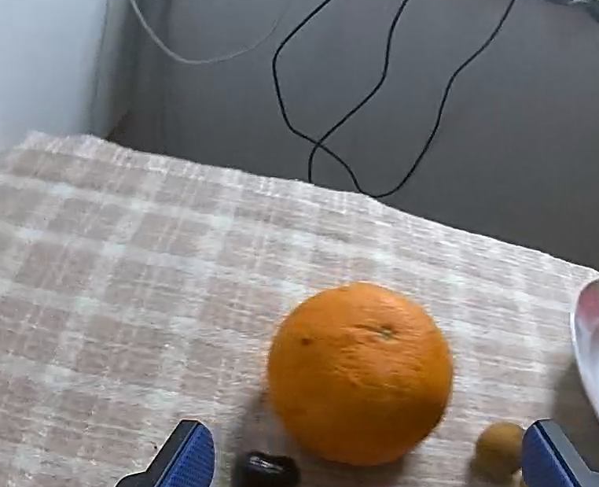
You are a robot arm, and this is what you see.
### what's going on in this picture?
a gripper is held over a cloth-covered surface with an orange, a shiny dark item and a small round brownish item on it, and some cables hang in the background.

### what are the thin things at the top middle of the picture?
they look like black cables.

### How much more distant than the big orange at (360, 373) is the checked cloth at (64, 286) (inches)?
2.2 inches

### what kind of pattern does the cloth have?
it has a checked pattern of pale lines on a light pinkish-brown background.

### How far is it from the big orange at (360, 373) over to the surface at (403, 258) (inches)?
5.5 inches

